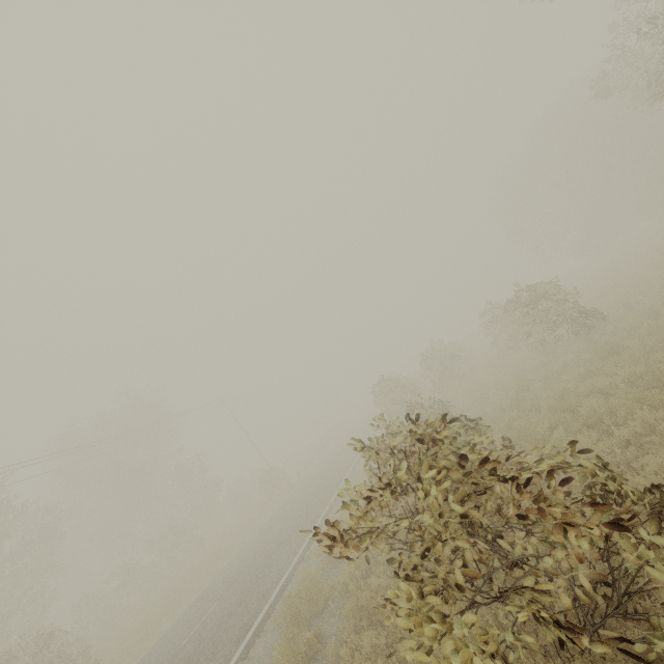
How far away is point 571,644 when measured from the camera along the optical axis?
2.75 m

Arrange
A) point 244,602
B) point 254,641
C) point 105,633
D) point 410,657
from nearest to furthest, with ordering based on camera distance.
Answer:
point 410,657
point 254,641
point 244,602
point 105,633

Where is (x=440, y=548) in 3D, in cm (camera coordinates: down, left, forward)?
(199, -99, 305)

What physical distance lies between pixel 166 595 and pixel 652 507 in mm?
23407

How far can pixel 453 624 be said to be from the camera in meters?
2.67

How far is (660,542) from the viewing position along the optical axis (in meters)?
2.65

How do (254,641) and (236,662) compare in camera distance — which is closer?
(236,662)

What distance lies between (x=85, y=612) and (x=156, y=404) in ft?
57.5

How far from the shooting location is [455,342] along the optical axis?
29750mm

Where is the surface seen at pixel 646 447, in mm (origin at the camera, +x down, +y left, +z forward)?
(1938, -5276, 5562)

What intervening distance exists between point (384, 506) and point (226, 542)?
26.1 meters

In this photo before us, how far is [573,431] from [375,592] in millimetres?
5758

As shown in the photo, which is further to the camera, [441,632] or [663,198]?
[663,198]

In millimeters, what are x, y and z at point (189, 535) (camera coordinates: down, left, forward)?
(16474, 11528, 26828)

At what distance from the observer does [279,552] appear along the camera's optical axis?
13094 millimetres

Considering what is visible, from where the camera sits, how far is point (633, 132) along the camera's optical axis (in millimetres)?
26500

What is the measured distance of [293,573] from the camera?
1069 centimetres

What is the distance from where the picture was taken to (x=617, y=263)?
2783 cm

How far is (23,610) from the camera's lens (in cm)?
1873

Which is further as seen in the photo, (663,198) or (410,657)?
(663,198)

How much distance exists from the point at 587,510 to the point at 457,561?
138 cm

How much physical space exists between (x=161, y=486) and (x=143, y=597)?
1121 cm

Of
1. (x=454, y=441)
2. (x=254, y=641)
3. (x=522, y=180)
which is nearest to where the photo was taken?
(x=454, y=441)
